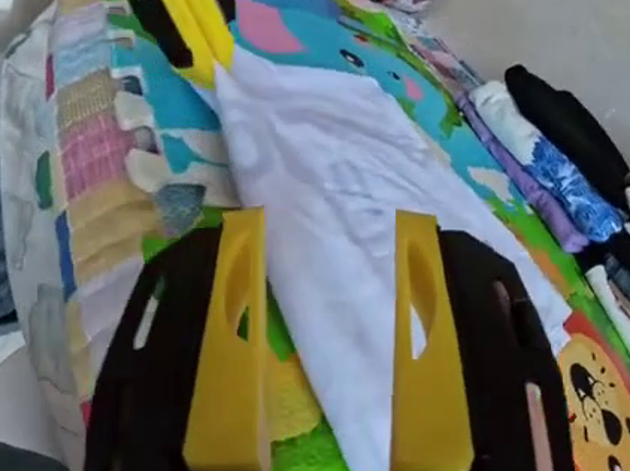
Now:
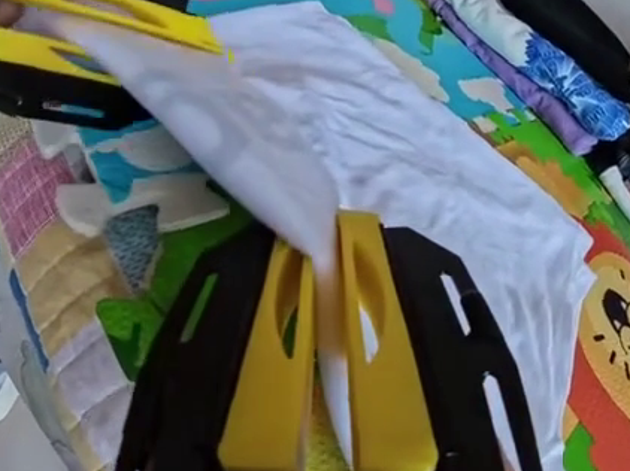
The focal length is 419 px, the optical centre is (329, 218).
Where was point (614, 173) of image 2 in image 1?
[599, 272]
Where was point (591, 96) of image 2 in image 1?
[586, 197]
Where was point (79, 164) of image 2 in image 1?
[148, 141]
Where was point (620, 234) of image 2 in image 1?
[598, 327]
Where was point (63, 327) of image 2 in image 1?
[101, 260]
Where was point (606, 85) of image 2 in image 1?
[601, 190]
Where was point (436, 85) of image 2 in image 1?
[449, 166]
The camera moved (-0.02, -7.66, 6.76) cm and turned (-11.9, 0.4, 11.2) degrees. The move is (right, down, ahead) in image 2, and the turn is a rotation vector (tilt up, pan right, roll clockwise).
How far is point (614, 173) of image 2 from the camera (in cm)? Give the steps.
Same point in image 1: (599, 272)
Lens distortion: too large to triangulate
Depth ≈ 75.3 cm
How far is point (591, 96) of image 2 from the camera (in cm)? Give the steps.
Same point in image 1: (586, 197)
Lens distortion: too large to triangulate
Depth ≈ 70.3 cm
